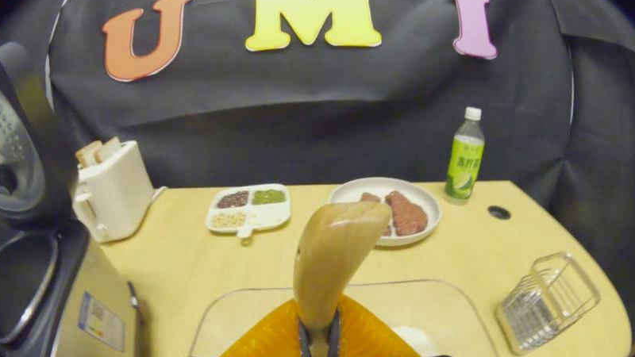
[request] The smooth wooden spoon near <332, 255> — depth (mm)?
[reply] about 84 mm
[request] What is the depth value of the spot at pixel <461, 88> (mm)?
[reply] about 609 mm
[request] Work out how far the spot at pixel <158, 76> is from the spot at pixel <461, 88>. In mm, please.
[reply] about 849 mm
[request] From where the camera sits, does the spot at pixel <493, 351> lie nearer than the spot at pixel <309, 147>?
[reply] yes
[request] Is the camera more than 300 mm away from the spot at pixel <158, 76>?
[reply] yes
[request] For this photo, is the spot at pixel <425, 179> or the spot at pixel <326, 13> closer to the camera?
[reply] the spot at pixel <326, 13>
[request] distance the smooth wooden spoon near <332, 255> and the spot at pixel <425, 179>
In mm, please.
[reply] about 721 mm
[request] Guess how far the spot at pixel <433, 24> is from the lens. In mm, please.
[reply] about 536 mm
